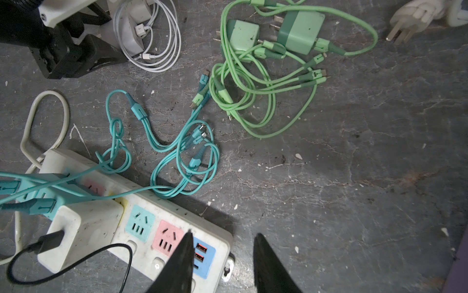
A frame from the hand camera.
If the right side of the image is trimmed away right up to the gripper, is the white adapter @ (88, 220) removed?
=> no
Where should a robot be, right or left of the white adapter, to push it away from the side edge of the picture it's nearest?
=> left
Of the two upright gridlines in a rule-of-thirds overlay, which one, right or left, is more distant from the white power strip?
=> right
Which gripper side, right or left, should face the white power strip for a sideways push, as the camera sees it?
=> left
